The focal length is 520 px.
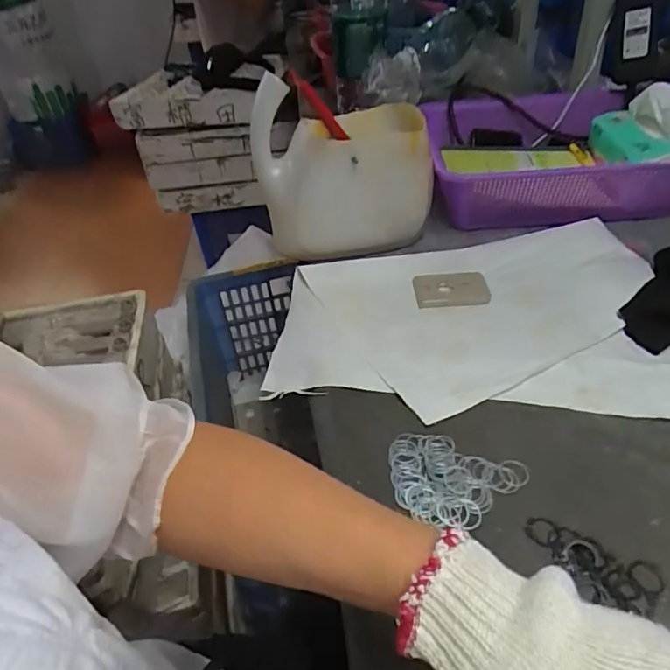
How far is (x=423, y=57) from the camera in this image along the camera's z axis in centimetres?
88.7

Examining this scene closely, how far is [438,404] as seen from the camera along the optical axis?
0.439 meters

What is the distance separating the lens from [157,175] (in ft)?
5.330

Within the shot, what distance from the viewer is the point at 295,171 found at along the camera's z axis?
0.568 meters

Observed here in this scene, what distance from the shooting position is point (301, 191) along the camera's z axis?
0.593m

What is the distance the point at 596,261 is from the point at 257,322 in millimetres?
552

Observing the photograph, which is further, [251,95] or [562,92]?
[251,95]

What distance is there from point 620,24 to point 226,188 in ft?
3.911

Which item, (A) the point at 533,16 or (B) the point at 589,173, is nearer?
(B) the point at 589,173

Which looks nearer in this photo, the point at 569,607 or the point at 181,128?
the point at 569,607

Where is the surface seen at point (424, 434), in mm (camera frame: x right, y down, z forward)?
(73, 81, 424)

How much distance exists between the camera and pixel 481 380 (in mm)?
458

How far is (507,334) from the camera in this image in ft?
1.661

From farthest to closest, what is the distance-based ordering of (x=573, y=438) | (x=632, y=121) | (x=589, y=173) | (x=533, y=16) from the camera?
1. (x=533, y=16)
2. (x=632, y=121)
3. (x=589, y=173)
4. (x=573, y=438)

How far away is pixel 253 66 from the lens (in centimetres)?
164.9

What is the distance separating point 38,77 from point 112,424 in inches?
107.91

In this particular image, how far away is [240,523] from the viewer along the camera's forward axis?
0.877 feet

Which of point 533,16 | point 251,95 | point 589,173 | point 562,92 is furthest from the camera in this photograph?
point 251,95

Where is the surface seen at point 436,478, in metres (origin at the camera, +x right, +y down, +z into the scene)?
(0.076, 0.108, 0.391)

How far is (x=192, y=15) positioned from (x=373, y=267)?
182.6 cm

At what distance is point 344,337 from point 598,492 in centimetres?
25.7

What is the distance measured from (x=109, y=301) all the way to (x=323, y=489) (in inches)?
26.82

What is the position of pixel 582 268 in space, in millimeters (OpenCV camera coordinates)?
(269, -73, 564)
